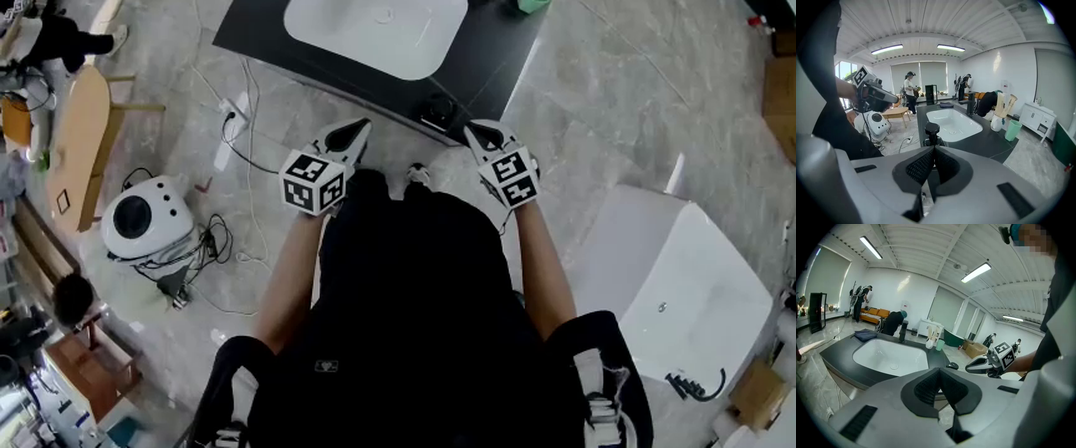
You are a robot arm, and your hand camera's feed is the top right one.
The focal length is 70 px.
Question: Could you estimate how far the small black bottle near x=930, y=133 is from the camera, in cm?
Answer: Roughly 14 cm.

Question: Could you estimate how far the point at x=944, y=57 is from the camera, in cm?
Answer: Roughly 341 cm.

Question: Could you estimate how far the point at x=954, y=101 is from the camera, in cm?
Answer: Roughly 386 cm.

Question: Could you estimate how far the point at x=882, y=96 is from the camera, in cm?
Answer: Roughly 17 cm.

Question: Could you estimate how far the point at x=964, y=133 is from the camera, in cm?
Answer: Roughly 47 cm.

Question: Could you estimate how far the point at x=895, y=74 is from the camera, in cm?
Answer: Roughly 312 cm.

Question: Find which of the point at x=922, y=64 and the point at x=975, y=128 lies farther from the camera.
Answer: The point at x=922, y=64.

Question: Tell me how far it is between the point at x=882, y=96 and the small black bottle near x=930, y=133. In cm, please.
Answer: Roughly 19 cm.

